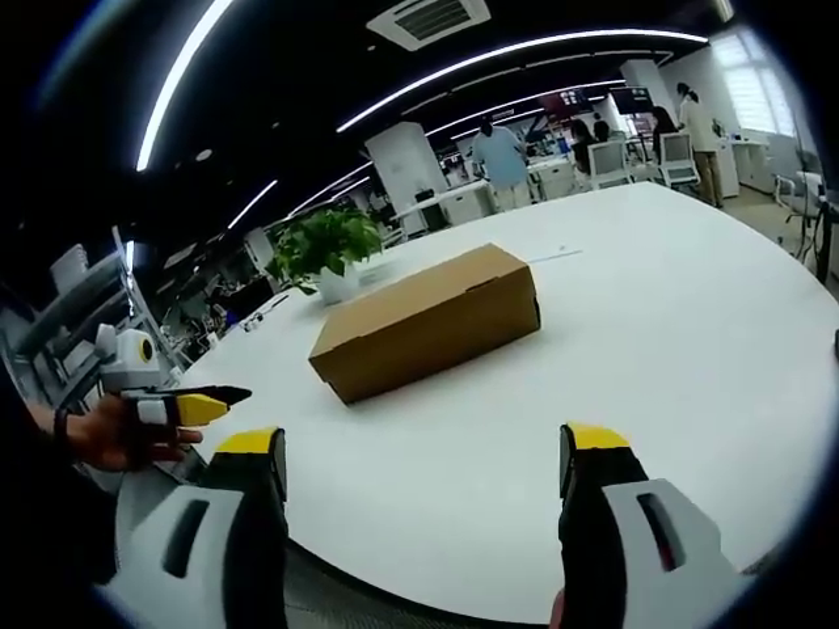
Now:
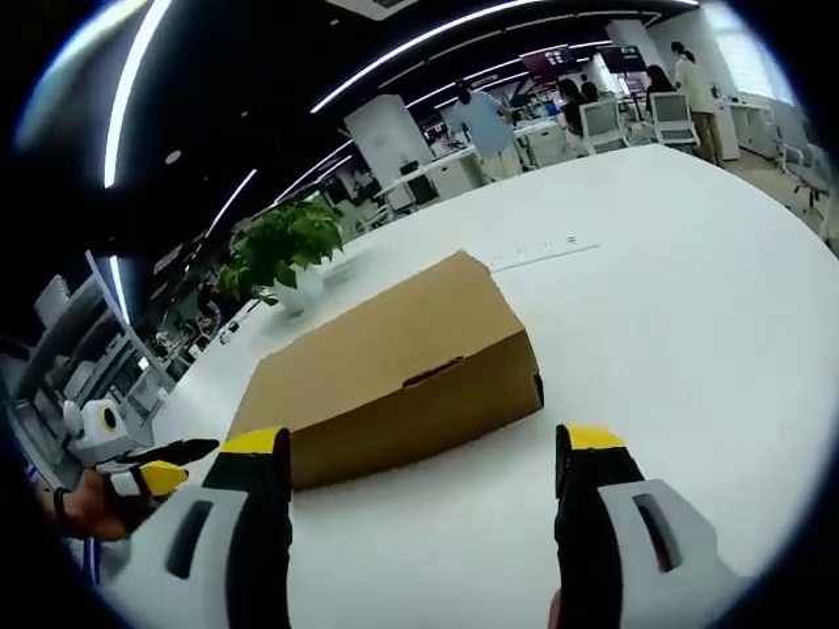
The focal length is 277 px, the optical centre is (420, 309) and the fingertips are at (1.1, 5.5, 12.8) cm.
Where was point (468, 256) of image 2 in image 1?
[494, 246]
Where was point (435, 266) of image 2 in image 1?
[469, 252]
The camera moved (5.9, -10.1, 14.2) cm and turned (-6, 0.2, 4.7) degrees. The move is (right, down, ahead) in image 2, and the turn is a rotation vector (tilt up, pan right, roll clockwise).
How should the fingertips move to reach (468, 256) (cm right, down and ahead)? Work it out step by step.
Same point in image 1: (494, 246)
Lens distortion: too large to triangulate
Estimated depth: about 26.7 cm
Right of the camera: about 4.7 cm
Down from the camera: about -5.3 cm
From the fingertips = (right, down, depth) - fingertips = (4.7, -5.3, 26.7) - (1.1, 5.5, 12.8) = (3.6, -10.8, 13.9) cm
Between the fingers? no
